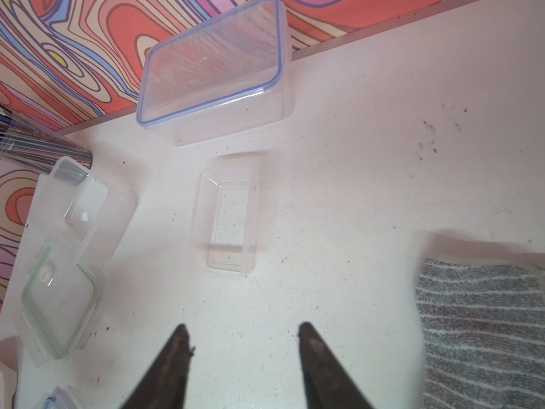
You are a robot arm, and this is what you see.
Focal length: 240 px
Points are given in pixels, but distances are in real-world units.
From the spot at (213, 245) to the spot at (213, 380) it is 16 cm.
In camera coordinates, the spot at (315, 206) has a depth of 33 cm.
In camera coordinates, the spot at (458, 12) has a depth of 35 cm.
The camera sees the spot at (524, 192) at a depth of 27 cm.
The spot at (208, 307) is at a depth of 33 cm.
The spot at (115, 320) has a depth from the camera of 36 cm.
